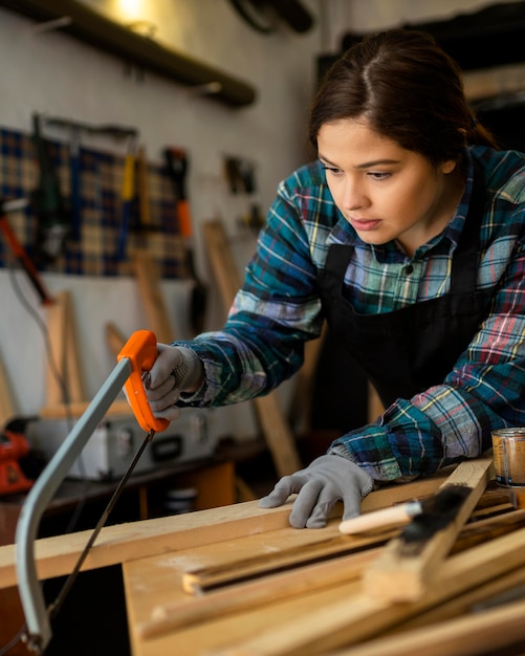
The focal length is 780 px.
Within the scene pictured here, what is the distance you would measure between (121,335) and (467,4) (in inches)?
118

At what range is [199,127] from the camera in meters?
3.77

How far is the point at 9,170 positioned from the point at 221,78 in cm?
132

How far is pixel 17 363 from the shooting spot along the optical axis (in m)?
2.75

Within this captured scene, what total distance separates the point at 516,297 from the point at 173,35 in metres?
2.65

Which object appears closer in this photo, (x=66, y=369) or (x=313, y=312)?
(x=313, y=312)

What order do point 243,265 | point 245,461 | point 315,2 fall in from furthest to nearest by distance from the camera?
point 315,2, point 243,265, point 245,461

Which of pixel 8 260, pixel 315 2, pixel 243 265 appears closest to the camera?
pixel 8 260

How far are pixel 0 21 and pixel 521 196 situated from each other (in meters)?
1.99

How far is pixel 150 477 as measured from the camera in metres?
2.54

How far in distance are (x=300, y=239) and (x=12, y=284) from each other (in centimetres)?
138

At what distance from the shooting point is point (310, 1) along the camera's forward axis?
4.80 meters

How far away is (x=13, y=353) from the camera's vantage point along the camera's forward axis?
8.96 feet

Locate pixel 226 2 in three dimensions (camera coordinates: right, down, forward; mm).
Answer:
(-185, -1688, 4031)

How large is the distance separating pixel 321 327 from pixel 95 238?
1599 millimetres

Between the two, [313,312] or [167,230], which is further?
[167,230]

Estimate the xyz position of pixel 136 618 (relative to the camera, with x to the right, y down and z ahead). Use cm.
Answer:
(-13, 29, 79)

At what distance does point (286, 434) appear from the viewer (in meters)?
3.71

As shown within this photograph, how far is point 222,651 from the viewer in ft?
2.14

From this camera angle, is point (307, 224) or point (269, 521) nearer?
point (269, 521)

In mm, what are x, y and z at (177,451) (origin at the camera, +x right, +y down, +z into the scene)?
(-299, 434, 2740)

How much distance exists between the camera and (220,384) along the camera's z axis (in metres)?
1.48

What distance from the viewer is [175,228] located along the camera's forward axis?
3.58 metres
